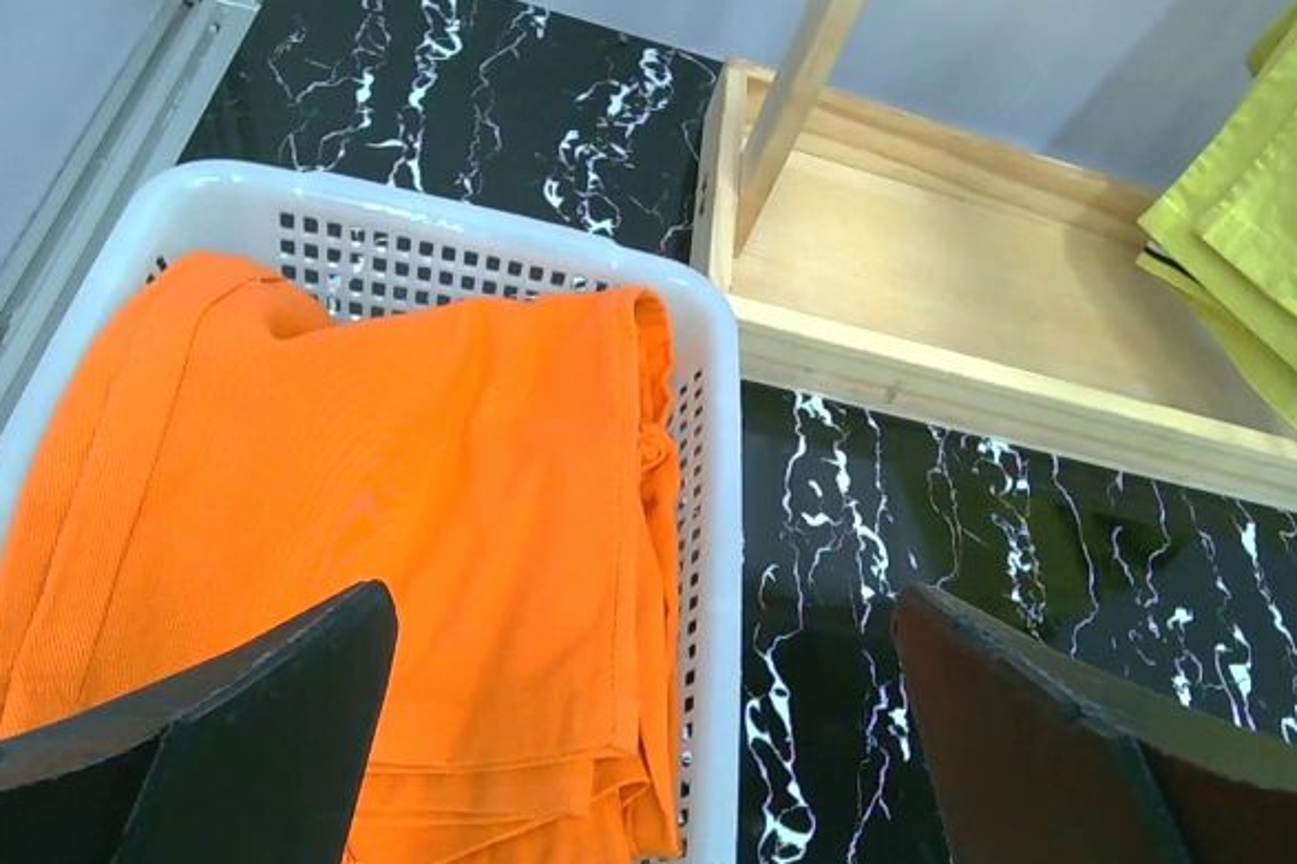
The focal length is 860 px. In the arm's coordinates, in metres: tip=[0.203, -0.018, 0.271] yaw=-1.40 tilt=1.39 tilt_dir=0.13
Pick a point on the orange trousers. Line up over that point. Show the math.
Orange trousers: at (248, 456)
Spot straight below the gripper: (529, 790)
Error right in the picture ~ -0.115 m
Error up in the picture ~ 0.112 m
Picture right, in the arm's axes = (cos(yaw), sin(yaw)) = (cos(-1.40), sin(-1.40)) = (0.170, -0.985)
Picture up, in the arm's axes = (-sin(yaw), cos(yaw)) = (0.985, 0.170)
Move = error right * picture right + error up * picture up = -0.115 * (0.170, -0.985) + 0.112 * (0.985, 0.170) = (0.091, 0.132) m
Goal = tip + move = (0.203, -0.018) + (0.091, 0.132) = (0.294, 0.114) m
Length of the move = sqrt(0.091**2 + 0.132**2) = 0.160 m
Lined up to begin with (within 0.02 m)? 0.160 >= 0.02, so no
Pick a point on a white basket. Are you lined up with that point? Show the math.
White basket: at (381, 250)
Spot straight below the gripper: (529, 790)
Error right in the picture ~ -0.089 m
Error up in the picture ~ 0.244 m
Picture right, in the arm's axes = (cos(yaw), sin(yaw)) = (cos(-1.40), sin(-1.40)) = (0.170, -0.985)
Picture up, in the arm's axes = (-sin(yaw), cos(yaw)) = (0.985, 0.170)
Move = error right * picture right + error up * picture up = -0.089 * (0.170, -0.985) + 0.244 * (0.985, 0.170) = (0.225, 0.129) m
Goal = tip + move = (0.203, -0.018) + (0.225, 0.129) = (0.428, 0.111) m
Length of the move = sqrt(0.225**2 + 0.129**2) = 0.259 m
Lined up (within 0.02 m)? 0.259 >= 0.02, so no
